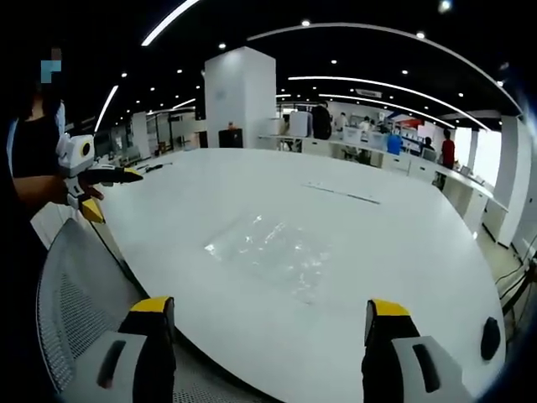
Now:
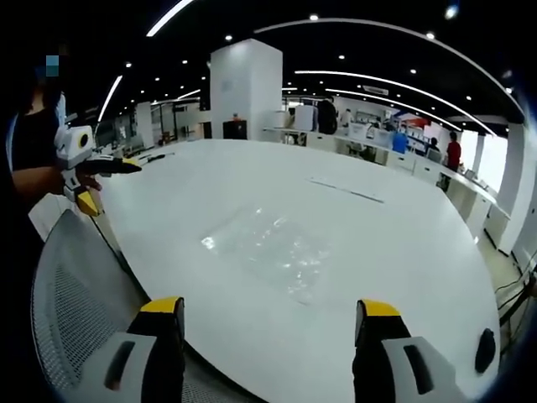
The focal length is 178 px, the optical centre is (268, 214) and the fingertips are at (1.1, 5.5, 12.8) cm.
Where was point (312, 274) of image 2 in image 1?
[314, 275]
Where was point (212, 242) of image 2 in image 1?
[214, 248]
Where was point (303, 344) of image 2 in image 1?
[309, 343]
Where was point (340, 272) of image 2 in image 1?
[341, 272]
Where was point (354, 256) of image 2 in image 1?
[354, 256]
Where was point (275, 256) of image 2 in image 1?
[277, 259]
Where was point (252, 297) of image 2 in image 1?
[256, 300]
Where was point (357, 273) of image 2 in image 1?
[358, 273]
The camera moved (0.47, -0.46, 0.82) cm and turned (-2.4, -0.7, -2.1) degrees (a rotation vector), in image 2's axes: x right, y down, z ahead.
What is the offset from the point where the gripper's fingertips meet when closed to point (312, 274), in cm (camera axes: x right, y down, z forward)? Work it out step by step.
Match in image 1: (314, 275)
Lens distortion: small
Corrected for the turn = (314, 275) rotated by (2.4, 0.7, 2.1) degrees = (314, 269)
Disparity in y = 269 - 274 = -5 px, too small to triangulate
Depth by eye ≈ 26.8 cm
Right of the camera ≈ 6.9 cm
Down from the camera ≈ 9.6 cm
Offset = (right, down, depth) - fingertips = (6.9, 9.6, 26.8) - (1.1, 5.5, 12.8) = (5.8, 4.1, 14.0) cm
Would the fingertips close on that exact spot? no
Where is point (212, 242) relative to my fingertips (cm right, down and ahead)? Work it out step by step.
Match in image 1: (214, 248)
Lens distortion: small
Corrected for the turn = (214, 248) rotated by (2.4, 0.7, 2.1) degrees = (216, 238)
Disparity in x = 216 - 212 = 4 px, too small to triangulate
Depth by eye ≈ 33.0 cm
Right of the camera ≈ -10.9 cm
Down from the camera ≈ 5.4 cm
Offset = (right, down, depth) - fingertips = (-10.9, 5.4, 33.0) - (1.1, 5.5, 12.8) = (-12.0, -0.1, 20.2) cm
Would the fingertips close on that exact spot? no
